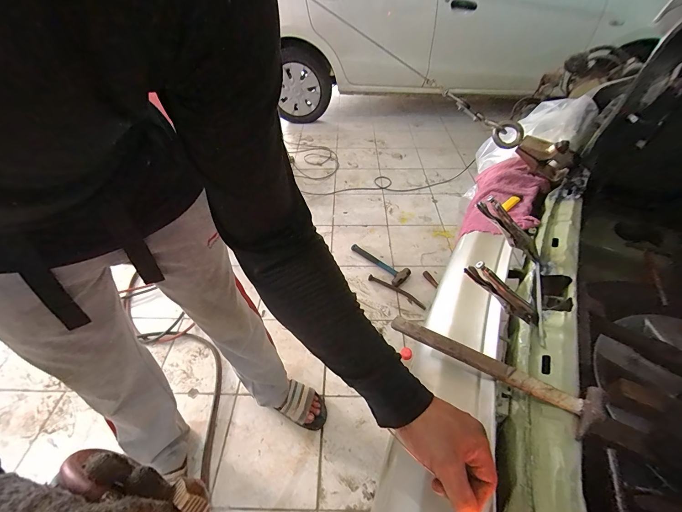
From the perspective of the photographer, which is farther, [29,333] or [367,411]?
[367,411]

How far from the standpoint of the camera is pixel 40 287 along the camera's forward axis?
446mm

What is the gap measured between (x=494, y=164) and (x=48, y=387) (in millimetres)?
1672

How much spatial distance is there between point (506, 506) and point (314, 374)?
83.5cm

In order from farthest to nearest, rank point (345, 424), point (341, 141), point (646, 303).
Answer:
point (341, 141), point (345, 424), point (646, 303)

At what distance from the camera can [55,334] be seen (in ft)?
1.624

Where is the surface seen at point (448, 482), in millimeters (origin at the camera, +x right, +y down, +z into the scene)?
(101, 212, 283)

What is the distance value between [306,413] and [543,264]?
2.697ft

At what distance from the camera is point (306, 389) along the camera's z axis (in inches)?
40.81

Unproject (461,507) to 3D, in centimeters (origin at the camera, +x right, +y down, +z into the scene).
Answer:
(11.3, 23.6, 28.4)

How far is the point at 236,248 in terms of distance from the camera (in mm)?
349

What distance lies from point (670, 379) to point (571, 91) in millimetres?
1703

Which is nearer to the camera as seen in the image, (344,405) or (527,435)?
(527,435)

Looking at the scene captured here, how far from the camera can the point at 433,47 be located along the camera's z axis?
225.7cm

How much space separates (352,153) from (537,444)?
222.4cm

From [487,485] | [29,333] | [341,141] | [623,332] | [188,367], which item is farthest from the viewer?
[341,141]

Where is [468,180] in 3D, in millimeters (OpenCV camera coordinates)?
(850, -503, 2004)

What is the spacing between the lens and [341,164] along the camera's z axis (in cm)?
218.6

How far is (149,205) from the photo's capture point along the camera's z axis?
479mm

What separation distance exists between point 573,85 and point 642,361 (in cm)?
169.5

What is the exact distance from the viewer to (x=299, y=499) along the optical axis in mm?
869

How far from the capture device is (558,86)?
179.3cm
